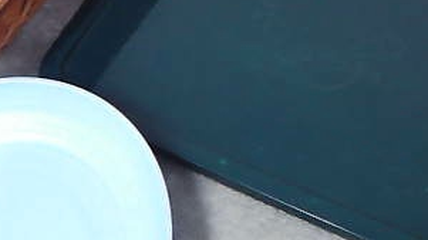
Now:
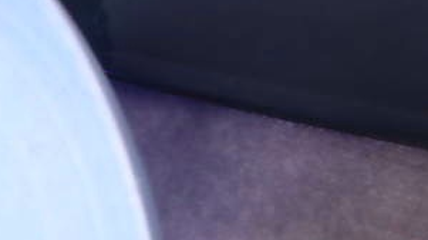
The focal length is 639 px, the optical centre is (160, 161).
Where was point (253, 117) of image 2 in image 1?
[239, 196]
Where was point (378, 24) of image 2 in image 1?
[362, 141]
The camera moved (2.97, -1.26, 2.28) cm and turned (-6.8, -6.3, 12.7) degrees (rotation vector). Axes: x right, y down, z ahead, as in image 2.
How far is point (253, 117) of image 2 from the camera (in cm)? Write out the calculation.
Match in image 1: (239, 196)
Lens distortion: small
With the camera's turn undone = (239, 196) rotated by (6.8, 6.3, -12.7) degrees = (309, 94)
Parallax in x = 309 − 253 = 56 px
Pixels from centre = 309 − 160 = 149 px
Depth = (focal length × move right − pixels from centre × move ahead) ÷ parallax = (639 × 2.97 − 149 × 2.28) ÷ 56 = (1897.83 − 339.72) ÷ 56 = 1558.11 ÷ 56 = 27.8 cm
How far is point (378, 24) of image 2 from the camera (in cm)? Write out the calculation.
Match in image 1: (362, 141)
Lens distortion: small
With the camera's turn undone = (362, 141) rotated by (6.8, 6.3, -12.7) degrees = (427, 8)
Parallax in x = 427 − 378 = 49 px
Pixels from centre = 427 − 160 = 267 px
Depth = (focal length × move right − pixels from centre × move ahead) ÷ parallax = (639 × 2.97 − 267 × 2.28) ÷ 49 = (1897.83 − 608.76) ÷ 49 = 1289.07 ÷ 49 = 26.3 cm
